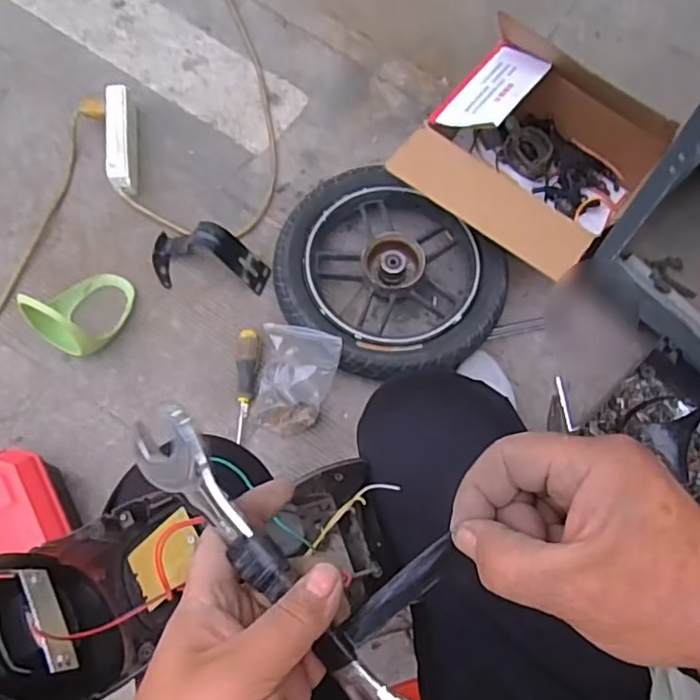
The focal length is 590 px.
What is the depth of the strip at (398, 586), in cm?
26.0
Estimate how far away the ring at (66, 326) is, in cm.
89.5
